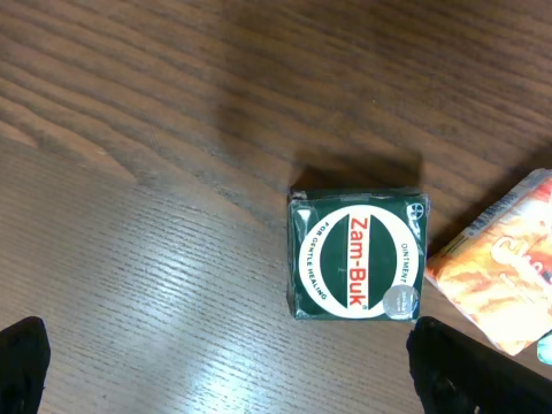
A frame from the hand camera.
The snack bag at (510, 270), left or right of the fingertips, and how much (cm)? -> right by 12.9
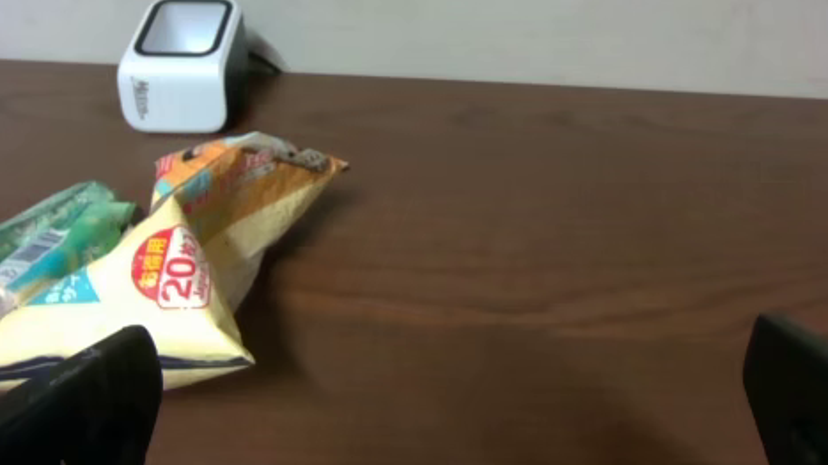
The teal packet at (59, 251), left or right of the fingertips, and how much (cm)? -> left by 19.3
